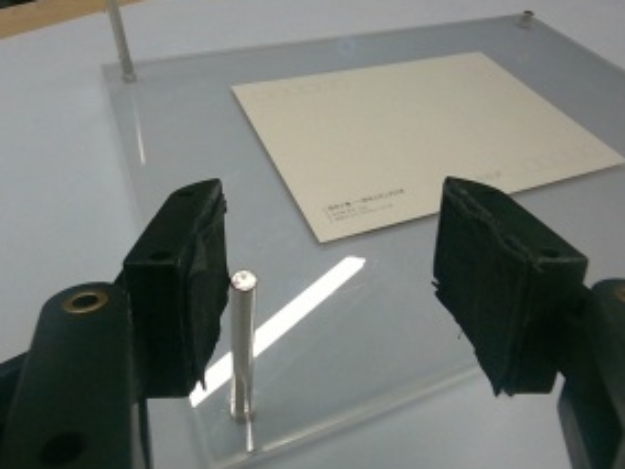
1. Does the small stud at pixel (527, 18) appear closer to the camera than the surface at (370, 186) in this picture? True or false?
false
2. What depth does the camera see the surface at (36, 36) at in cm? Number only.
32.1
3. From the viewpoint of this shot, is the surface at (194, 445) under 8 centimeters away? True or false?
false
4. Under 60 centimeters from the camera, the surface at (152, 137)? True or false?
true
